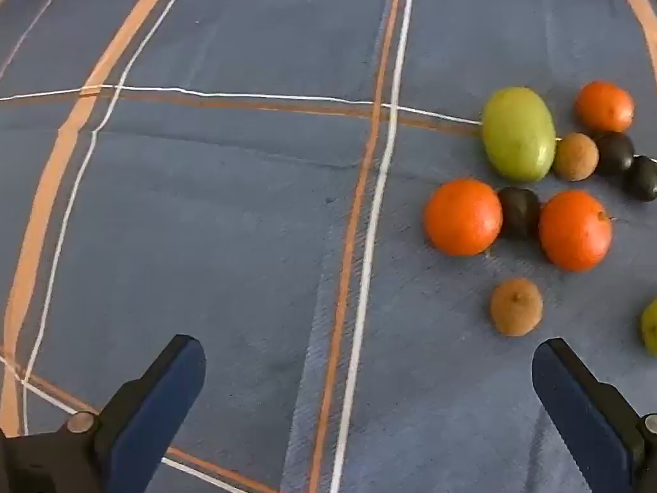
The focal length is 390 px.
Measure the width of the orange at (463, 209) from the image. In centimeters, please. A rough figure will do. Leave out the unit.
4
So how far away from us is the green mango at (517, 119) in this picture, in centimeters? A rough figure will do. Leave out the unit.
18
